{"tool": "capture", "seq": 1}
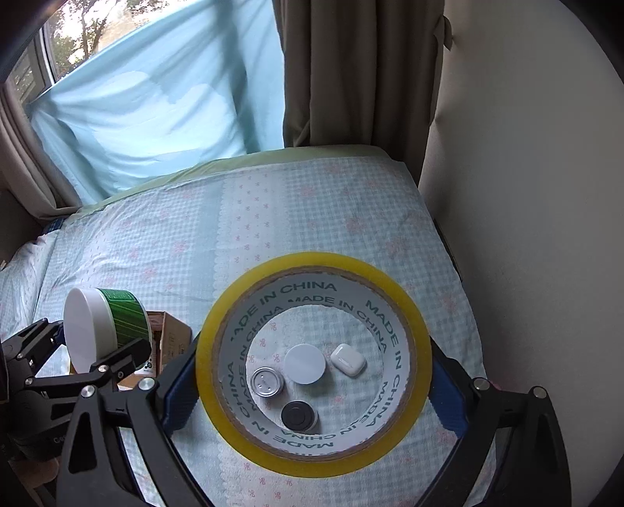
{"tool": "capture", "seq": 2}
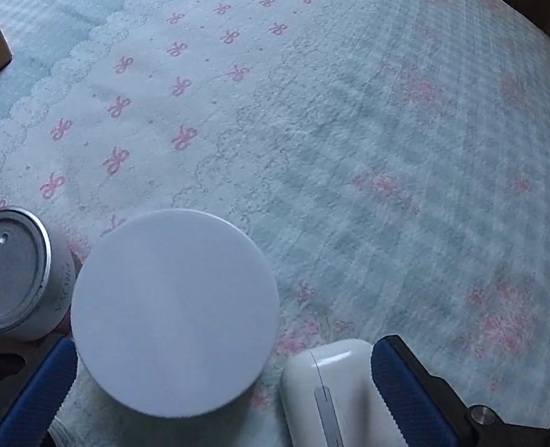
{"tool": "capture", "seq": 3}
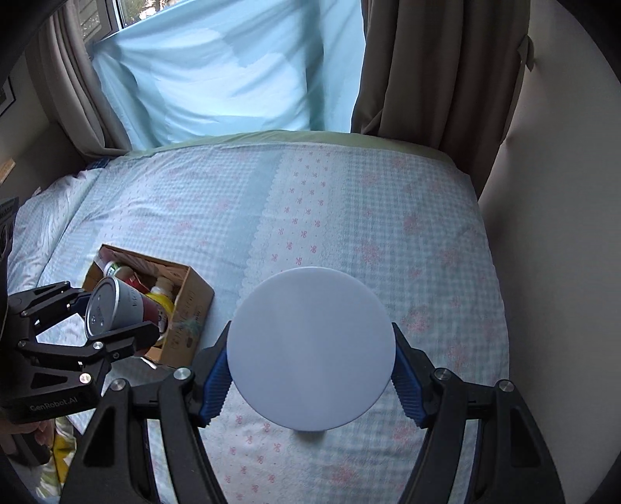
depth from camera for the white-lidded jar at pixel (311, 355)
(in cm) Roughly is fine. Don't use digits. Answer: nine centimetres
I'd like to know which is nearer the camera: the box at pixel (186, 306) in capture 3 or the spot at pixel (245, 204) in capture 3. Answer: the box at pixel (186, 306) in capture 3
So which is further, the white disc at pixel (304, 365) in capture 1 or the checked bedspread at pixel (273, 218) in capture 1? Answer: the checked bedspread
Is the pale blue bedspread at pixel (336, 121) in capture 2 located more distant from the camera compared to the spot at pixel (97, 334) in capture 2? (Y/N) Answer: Y
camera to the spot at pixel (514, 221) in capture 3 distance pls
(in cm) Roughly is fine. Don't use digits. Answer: forty-nine centimetres
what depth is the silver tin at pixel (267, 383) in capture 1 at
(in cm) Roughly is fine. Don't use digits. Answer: thirty-six centimetres
